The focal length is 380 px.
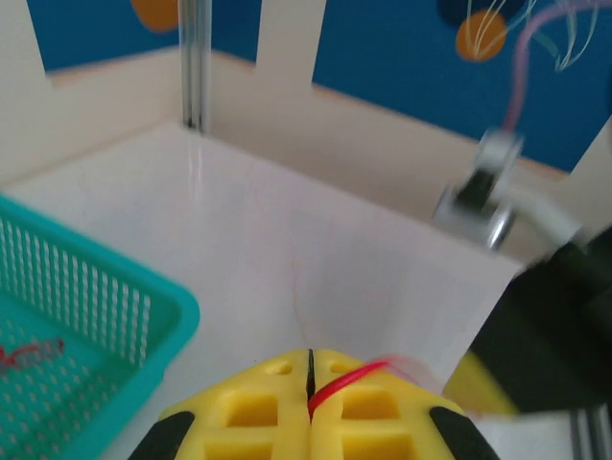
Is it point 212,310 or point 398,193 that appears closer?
point 212,310

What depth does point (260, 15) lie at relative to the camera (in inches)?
24.27

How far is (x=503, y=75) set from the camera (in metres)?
0.508

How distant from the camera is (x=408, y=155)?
622mm

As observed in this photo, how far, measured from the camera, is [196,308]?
27.0 cm

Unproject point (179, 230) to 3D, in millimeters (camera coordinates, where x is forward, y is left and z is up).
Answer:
(486, 163, 0)

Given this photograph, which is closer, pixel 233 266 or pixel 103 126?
pixel 233 266

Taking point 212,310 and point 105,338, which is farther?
point 212,310

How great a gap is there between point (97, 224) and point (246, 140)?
36.4cm

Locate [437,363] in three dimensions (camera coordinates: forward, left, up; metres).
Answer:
(0.395, -0.139, -0.140)

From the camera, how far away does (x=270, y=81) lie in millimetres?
667

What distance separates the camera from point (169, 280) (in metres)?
0.284

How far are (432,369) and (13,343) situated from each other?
393mm

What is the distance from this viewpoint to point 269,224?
527 millimetres

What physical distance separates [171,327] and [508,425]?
0.322m

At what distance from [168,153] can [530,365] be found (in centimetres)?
59.2

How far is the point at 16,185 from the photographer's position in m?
0.495
